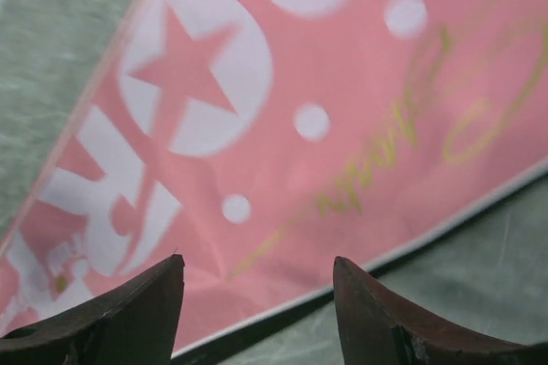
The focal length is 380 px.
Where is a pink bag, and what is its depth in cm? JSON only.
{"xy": [261, 133], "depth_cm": 20.0}
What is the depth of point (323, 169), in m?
0.19
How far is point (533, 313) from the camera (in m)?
0.21
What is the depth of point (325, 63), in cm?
18.2
